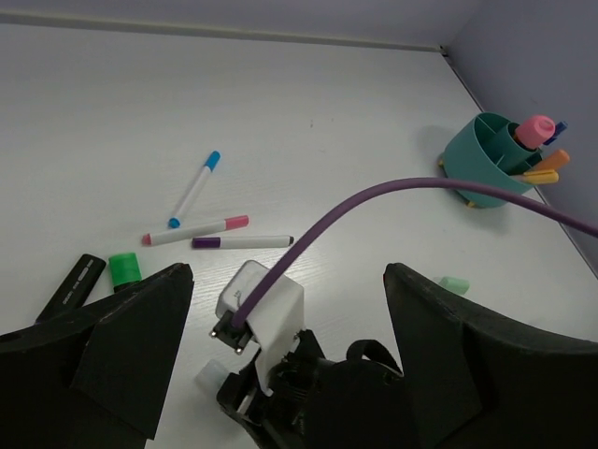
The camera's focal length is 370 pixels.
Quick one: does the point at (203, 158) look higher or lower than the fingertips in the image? higher
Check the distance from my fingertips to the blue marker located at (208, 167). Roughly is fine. 34 cm
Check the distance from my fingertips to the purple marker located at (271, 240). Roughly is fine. 30 cm
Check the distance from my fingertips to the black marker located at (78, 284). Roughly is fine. 28 cm
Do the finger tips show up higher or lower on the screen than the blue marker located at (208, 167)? lower
